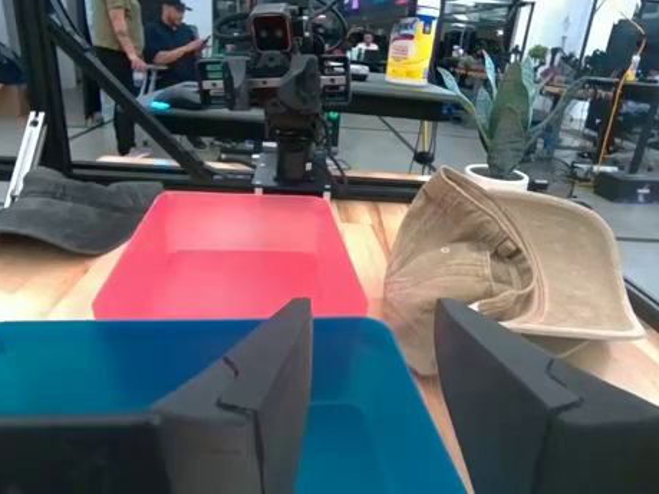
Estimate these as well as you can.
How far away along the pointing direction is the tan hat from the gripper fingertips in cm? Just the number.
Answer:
31.2
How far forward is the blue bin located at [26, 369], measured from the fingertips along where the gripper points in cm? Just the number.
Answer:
14.7
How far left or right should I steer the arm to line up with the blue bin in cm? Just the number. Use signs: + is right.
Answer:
-20.5
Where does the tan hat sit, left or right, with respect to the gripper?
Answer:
right
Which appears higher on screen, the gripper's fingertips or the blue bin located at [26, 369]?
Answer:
the gripper's fingertips
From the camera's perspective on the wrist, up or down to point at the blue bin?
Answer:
down
